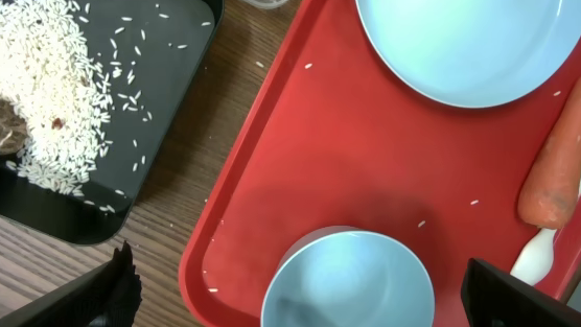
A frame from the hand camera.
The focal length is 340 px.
How far is the light-blue bowl at (347, 292) from where the picture was taken, in centimeters?

27.2 cm or so.

Where in the image can you see a black tub?

(164, 30)

Estimate the camera's range to the point at (18, 84). Answer in centimeters.

Somewhere near 22.3 cm.

Looking at this photo, what's the depth of the point at (173, 197), in centimeters?

The camera is 25.3 cm from the point at (173, 197).

Tell me how far into the scene the red tray at (310, 135) sits, measured from the camera. Answer in centimeters.

Estimated at 25.5 cm.

